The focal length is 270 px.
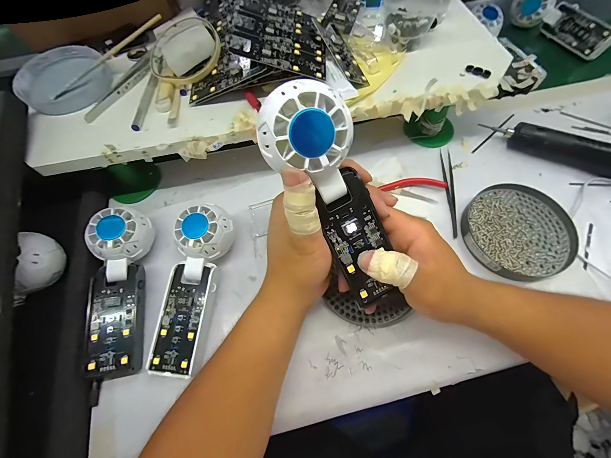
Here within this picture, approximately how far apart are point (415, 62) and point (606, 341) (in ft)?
1.086

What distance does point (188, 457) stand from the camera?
201mm

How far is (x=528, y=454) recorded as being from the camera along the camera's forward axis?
0.389 meters

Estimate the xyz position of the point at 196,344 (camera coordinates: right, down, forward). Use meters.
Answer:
(-0.105, 0.111, 0.267)

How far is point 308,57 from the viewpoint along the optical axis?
0.297 meters

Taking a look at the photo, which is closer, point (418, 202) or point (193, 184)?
point (418, 202)

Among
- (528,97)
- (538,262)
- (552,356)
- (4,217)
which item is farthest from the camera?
(528,97)

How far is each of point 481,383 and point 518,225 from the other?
0.284m

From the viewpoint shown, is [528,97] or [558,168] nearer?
[558,168]

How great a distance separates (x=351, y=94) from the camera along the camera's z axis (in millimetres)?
287

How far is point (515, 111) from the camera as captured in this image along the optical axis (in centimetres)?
39.5

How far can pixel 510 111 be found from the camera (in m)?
0.396

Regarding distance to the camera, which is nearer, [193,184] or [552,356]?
[552,356]

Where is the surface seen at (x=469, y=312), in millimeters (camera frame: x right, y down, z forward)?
(128, 65, 212)

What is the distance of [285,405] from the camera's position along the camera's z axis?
25.5cm

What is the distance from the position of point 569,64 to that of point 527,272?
450mm

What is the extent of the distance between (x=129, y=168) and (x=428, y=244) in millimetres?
375

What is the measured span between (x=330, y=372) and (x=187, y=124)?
0.306 m

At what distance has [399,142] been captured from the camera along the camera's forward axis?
38.7 cm

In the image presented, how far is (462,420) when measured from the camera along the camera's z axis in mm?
438

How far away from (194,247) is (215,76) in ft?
0.641

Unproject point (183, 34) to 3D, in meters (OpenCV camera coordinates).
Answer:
(-0.146, -0.233, 0.325)

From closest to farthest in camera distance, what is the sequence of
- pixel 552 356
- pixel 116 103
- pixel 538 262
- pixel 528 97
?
pixel 552 356
pixel 538 262
pixel 116 103
pixel 528 97
